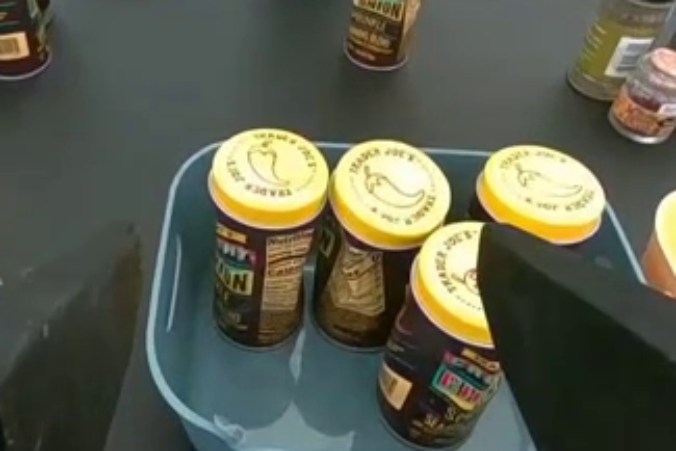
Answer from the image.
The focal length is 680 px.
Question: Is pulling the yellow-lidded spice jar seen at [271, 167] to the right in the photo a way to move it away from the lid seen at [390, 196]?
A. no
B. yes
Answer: A

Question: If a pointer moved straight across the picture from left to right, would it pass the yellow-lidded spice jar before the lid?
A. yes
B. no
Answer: A

